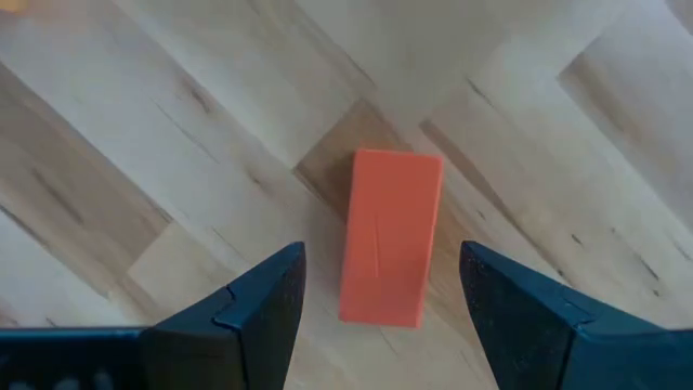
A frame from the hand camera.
[INFO] the orange block at (397, 178) breadth: 3 centimetres.
[INFO] the orange block at (397, 178) real-world length: 6 centimetres.
